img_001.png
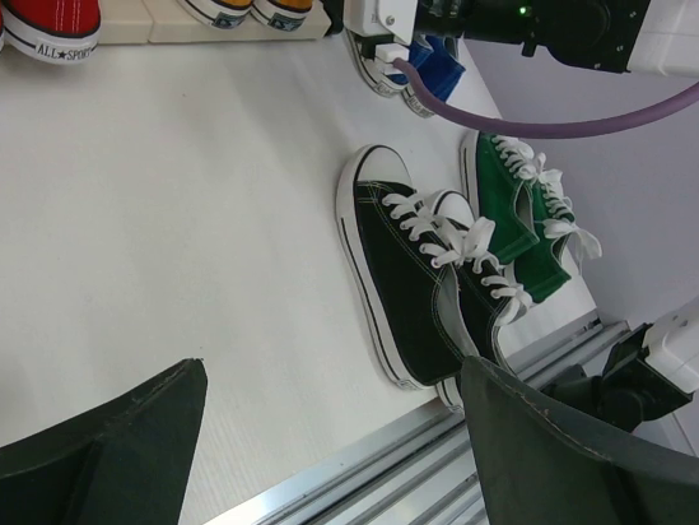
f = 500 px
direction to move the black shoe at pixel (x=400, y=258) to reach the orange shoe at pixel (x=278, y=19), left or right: left
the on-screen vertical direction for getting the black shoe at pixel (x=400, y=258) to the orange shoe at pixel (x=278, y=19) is up
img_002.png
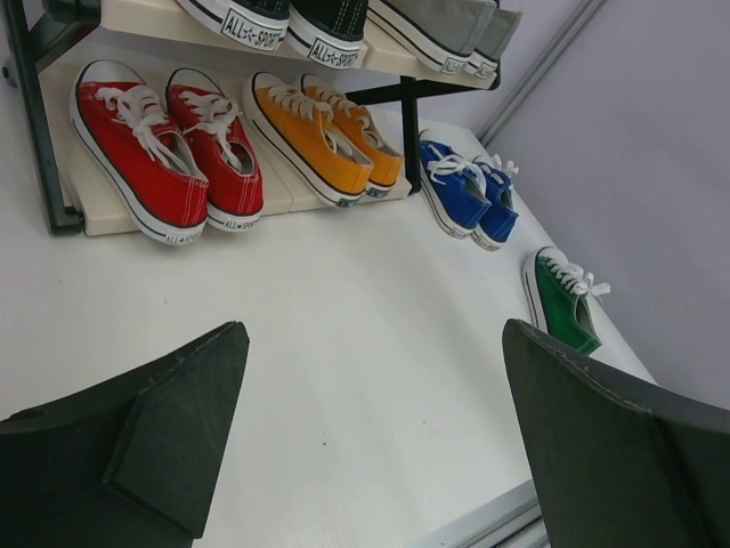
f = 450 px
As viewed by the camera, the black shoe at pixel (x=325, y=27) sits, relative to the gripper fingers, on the left.
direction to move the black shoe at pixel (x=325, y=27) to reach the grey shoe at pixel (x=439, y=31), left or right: right
